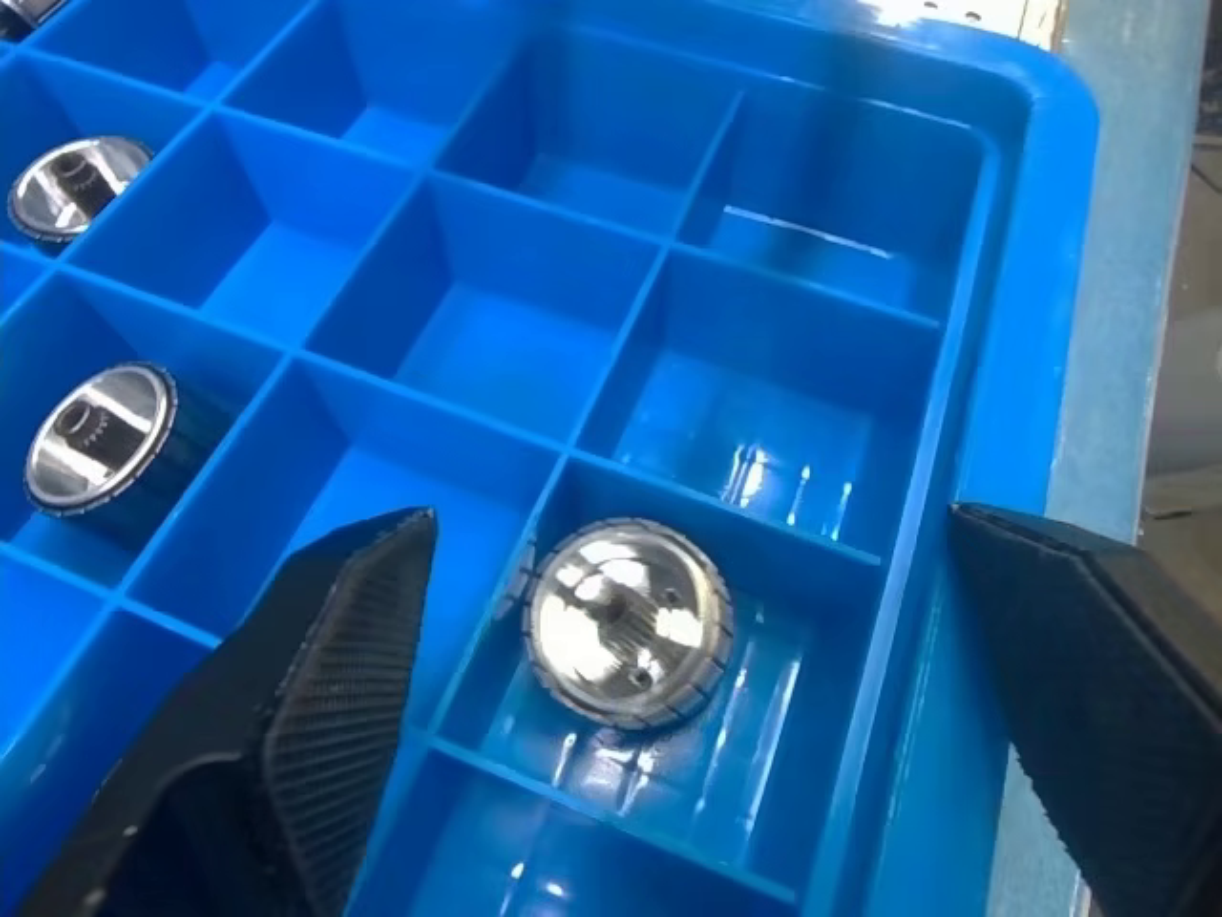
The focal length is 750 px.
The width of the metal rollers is 3 cm.
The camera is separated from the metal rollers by 12 cm.
